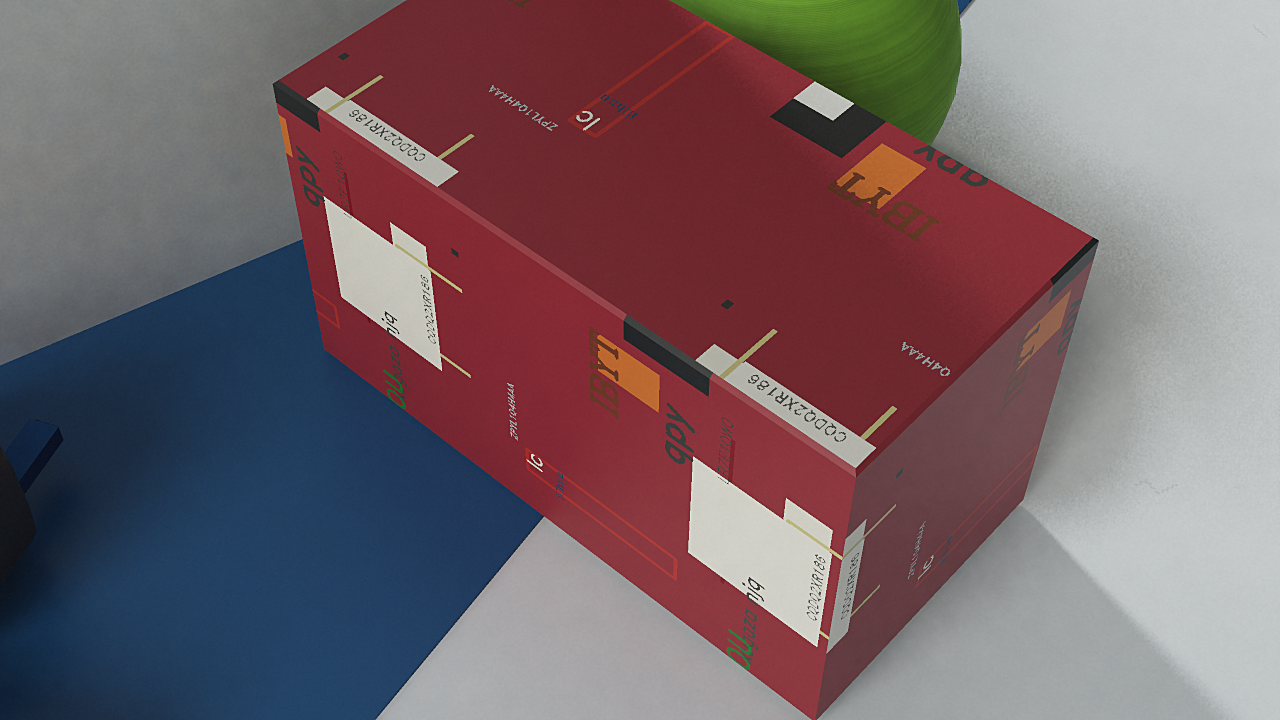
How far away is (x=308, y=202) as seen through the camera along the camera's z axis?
1.068 feet

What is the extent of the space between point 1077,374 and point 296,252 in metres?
0.168

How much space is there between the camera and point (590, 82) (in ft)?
1.009

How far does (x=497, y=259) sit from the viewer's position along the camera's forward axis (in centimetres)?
28.8

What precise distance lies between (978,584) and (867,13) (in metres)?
0.111

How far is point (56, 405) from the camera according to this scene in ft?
1.154

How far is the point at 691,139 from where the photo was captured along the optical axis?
298 mm

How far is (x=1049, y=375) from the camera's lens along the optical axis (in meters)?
0.304

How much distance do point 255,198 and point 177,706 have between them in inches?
4.42

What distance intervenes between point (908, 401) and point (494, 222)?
74mm

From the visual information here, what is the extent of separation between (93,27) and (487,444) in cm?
10.5

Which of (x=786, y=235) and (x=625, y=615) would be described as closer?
(x=786, y=235)

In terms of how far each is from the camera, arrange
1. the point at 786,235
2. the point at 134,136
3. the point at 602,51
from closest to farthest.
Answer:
the point at 786,235 → the point at 602,51 → the point at 134,136

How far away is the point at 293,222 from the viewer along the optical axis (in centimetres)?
37.8

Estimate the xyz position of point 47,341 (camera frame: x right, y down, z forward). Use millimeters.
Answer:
(-122, -4, 362)

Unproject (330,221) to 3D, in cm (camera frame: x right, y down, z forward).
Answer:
(-5.7, -2.6, 32.4)

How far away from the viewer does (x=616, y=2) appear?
0.322 metres

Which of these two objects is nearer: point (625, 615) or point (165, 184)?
point (625, 615)

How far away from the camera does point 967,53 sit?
0.428 m

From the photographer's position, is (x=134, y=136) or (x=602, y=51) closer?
(x=602, y=51)

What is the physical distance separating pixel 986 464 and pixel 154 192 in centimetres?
17.3

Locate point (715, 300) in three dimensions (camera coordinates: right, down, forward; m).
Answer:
(0.012, -0.009, 0.274)

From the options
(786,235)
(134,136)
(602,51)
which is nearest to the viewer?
(786,235)
